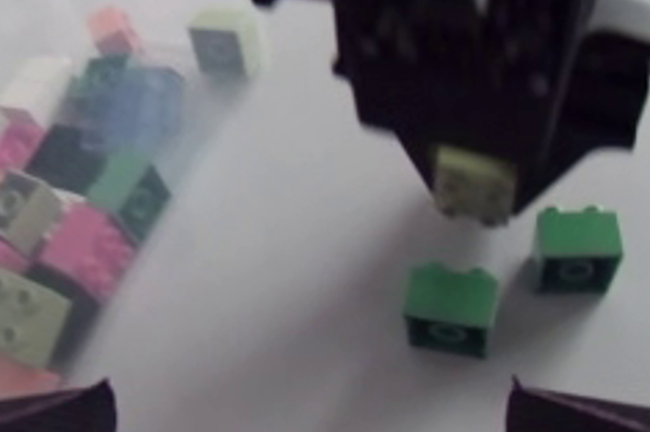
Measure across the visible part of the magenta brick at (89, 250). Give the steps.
True size ≈ 3.0 cm
Opposite edges: (72, 279), (110, 218)
Apparent size = √((110 − 72)² + (279 − 218)²) = 72 px
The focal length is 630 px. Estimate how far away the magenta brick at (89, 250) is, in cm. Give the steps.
Distance = focal length × true size ÷ apparent size = 630 × 3.0 ÷ 72 = 26.2 cm
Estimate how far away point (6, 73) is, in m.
0.173
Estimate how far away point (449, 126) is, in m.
0.128
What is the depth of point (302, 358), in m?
0.244
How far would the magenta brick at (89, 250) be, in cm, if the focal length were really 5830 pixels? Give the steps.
Distance = focal length × true size ÷ apparent size = 5830 × 3.0 ÷ 72 = 242.9 cm
